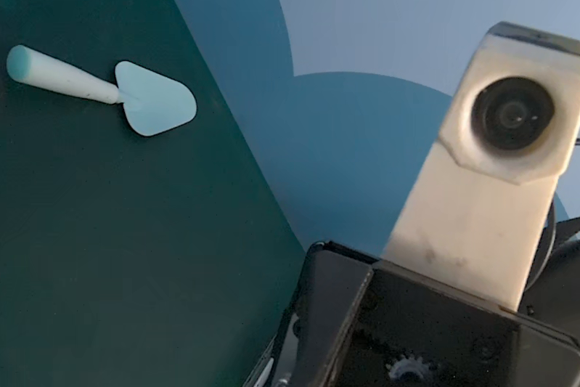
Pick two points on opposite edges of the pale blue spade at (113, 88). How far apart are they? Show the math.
Real span: about 18.0 cm
Edge pixels: (12, 47), (189, 120)
Span in pixels = sqrt((189 - 12)^2 + (120 - 47)^2) = 191 px
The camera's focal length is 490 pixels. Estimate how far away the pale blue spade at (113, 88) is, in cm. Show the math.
Depth = focal length * real span / span in pixels = 490 * 18.0 / 191 = 46.2 cm
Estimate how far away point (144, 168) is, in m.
0.483
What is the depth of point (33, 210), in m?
0.377
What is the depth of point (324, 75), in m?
0.627
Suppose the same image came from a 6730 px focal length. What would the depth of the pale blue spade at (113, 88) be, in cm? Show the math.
Depth = focal length * real span / span in pixels = 6730 * 18.0 / 191 = 634.2 cm
